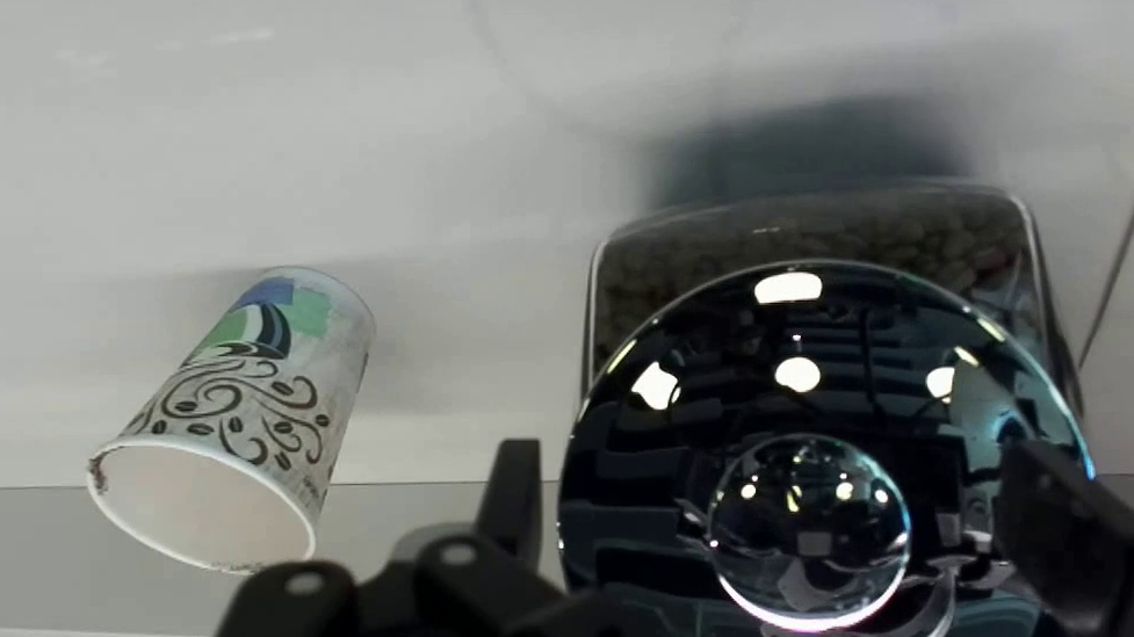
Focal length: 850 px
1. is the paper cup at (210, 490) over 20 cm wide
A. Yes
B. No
B.
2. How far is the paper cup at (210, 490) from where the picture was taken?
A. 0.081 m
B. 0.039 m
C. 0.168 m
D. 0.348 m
D.
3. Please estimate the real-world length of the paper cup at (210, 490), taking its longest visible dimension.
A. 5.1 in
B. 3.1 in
A.
